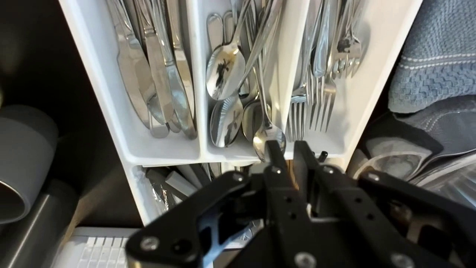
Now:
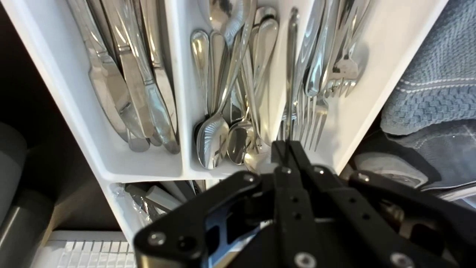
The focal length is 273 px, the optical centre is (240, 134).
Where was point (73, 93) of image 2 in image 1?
[104, 72]
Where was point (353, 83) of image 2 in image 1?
[357, 62]
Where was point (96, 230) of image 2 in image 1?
[116, 227]
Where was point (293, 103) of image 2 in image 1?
[303, 84]
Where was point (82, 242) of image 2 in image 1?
[103, 238]
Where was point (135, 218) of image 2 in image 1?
[154, 207]
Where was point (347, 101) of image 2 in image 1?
[353, 81]
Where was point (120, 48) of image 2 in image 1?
[145, 31]
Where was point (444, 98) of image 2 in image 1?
[448, 74]
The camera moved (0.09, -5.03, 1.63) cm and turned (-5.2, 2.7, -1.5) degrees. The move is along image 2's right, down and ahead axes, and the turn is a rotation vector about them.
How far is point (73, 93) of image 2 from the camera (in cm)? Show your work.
Match in image 1: (104, 72)
Lens distortion: small
Corrected for the turn = (104, 72) rotated by (5.2, -2.7, 1.5) degrees = (86, 39)
Disparity in y = 39 - 93 = -54 px
Pixels from centre = 39 - 134 = -95 px
Depth = (focal length * move down - pixels from centre * move ahead) / disparity = (273 * (-5.03) - (-95) * 1.63) / (-54) = (-1373.19 - (-154.85)) / (-54) = -1218.34 / (-54) = 22.6 cm
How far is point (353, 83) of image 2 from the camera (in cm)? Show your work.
Match in image 1: (357, 62)
Lens distortion: small
Corrected for the turn = (357, 62) rotated by (5.2, -2.7, 1.5) degrees = (347, 39)
Disparity in y = 39 - 83 = -44 px
Pixels from centre = 39 - 134 = -95 px
Depth = (focal length * move down - pixels from centre * move ahead) / disparity = (273 * (-5.03) - (-95) * 1.63) / (-44) = (-1373.19 - (-154.85)) / (-44) = -1218.34 / (-44) = 27.7 cm
